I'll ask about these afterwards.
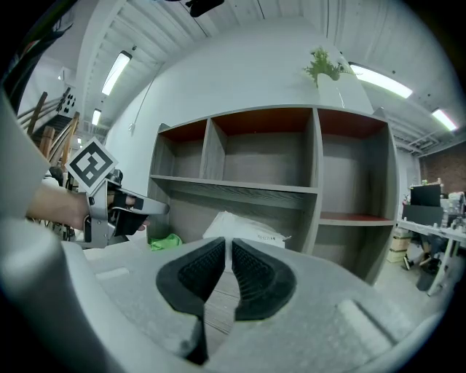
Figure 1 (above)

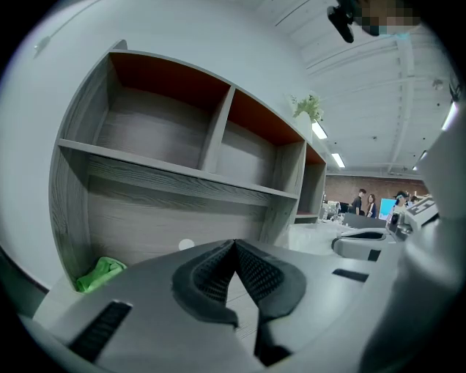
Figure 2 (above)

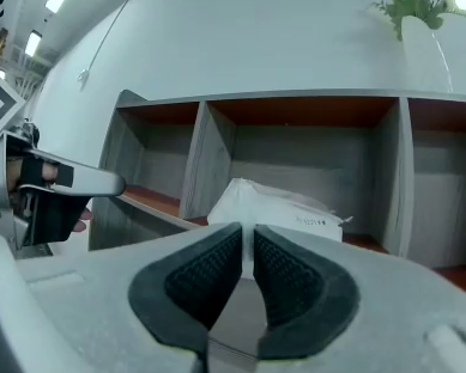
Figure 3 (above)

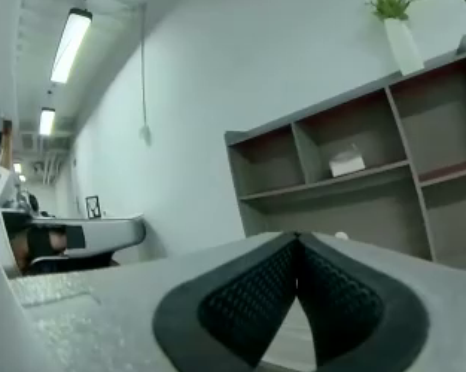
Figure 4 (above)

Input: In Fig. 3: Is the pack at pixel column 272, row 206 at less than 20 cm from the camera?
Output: yep
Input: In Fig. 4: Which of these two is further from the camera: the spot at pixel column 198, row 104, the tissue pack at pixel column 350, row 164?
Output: the spot at pixel column 198, row 104
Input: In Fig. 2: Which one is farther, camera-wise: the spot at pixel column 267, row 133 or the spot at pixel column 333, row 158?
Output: the spot at pixel column 333, row 158
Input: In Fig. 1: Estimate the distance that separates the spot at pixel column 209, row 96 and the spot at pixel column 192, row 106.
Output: 12.4 cm
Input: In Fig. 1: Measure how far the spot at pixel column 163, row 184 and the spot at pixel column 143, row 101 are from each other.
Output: 138.3 cm
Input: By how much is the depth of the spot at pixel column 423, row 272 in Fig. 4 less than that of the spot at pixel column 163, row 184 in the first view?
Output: 43.9 cm
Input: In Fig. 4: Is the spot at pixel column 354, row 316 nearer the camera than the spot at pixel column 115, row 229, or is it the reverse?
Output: the spot at pixel column 354, row 316
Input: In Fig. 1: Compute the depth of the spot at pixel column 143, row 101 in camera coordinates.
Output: 95.1 cm
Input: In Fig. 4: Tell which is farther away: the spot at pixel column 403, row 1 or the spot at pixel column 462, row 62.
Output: the spot at pixel column 403, row 1
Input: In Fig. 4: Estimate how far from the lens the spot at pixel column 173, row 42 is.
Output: 134.2 cm
